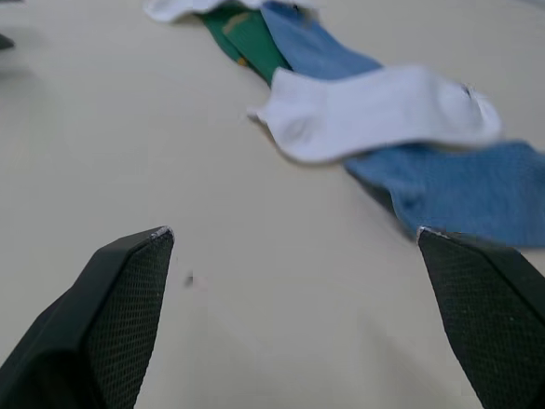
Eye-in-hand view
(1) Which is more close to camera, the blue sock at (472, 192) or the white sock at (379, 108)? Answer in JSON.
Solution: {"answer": "blue sock"}
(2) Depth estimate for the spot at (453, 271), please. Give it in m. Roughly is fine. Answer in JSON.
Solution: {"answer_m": 0.09}
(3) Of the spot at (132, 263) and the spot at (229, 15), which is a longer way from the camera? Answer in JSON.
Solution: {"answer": "spot at (229, 15)"}
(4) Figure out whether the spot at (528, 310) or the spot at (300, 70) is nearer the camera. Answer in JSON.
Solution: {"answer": "spot at (528, 310)"}
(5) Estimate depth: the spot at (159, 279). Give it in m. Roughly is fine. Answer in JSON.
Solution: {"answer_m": 0.09}
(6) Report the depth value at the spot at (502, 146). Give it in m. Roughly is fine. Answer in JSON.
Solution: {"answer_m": 0.28}
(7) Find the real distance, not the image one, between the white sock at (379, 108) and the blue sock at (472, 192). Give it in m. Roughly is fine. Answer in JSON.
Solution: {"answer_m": 0.10}
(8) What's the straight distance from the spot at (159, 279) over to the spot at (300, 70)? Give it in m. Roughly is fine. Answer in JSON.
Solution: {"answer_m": 0.29}
